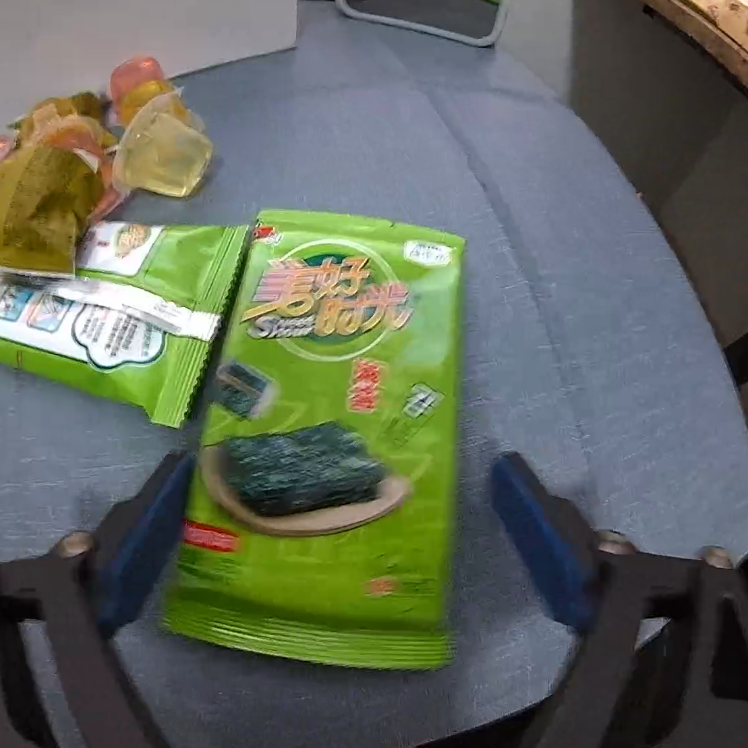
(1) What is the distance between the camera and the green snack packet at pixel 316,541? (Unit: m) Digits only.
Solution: 0.099
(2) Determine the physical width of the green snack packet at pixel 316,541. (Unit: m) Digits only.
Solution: 0.070
